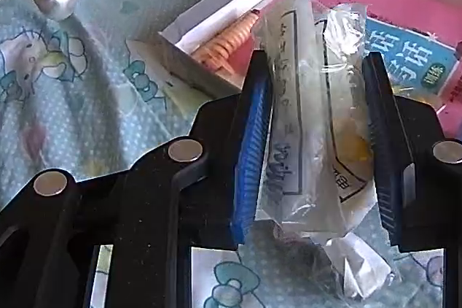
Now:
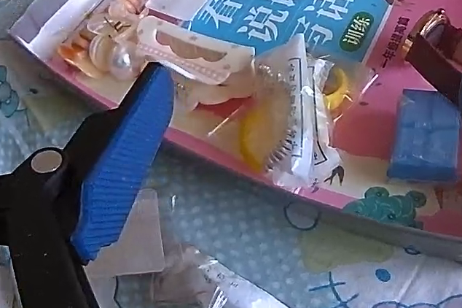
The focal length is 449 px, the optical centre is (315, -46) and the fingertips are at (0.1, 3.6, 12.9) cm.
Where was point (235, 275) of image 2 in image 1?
[340, 224]
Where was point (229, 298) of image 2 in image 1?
[338, 236]
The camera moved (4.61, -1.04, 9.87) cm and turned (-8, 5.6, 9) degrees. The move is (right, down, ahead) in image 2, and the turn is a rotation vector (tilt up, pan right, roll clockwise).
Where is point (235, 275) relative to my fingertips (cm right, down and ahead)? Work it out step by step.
In image 1: (340, 224)
Lens distortion: too large to triangulate
Depth by eye ≈ 14.6 cm
Right of the camera ≈ -3.3 cm
Down from the camera ≈ 13.1 cm
Offset = (right, down, depth) - fingertips = (-3.3, 13.1, 14.6) - (0.1, 3.6, 12.9) = (-3.4, 9.5, 1.7) cm
Between the fingers? no
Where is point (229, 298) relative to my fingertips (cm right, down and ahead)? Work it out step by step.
In image 1: (338, 236)
Lens distortion: too large to triangulate
Depth by eye ≈ 13.2 cm
Right of the camera ≈ -3.3 cm
Down from the camera ≈ 13.1 cm
Offset = (right, down, depth) - fingertips = (-3.3, 13.1, 13.2) - (0.1, 3.6, 12.9) = (-3.4, 9.5, 0.3) cm
Between the fingers? no
